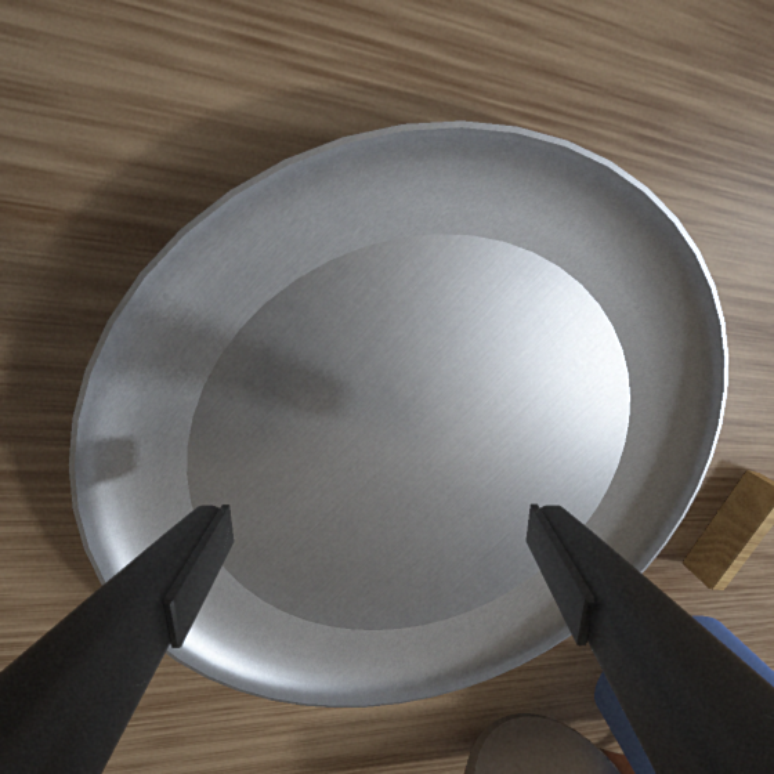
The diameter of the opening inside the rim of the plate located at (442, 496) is 211 mm.
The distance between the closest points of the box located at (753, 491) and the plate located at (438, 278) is 44 mm.
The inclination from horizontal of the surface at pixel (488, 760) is 90 deg.
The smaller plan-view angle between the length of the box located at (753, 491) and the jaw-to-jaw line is 72 deg.
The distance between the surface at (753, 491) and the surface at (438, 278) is 178 mm.
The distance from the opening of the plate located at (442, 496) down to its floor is 15 mm.
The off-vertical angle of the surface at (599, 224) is 65 deg.
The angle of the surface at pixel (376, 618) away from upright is 90 deg.
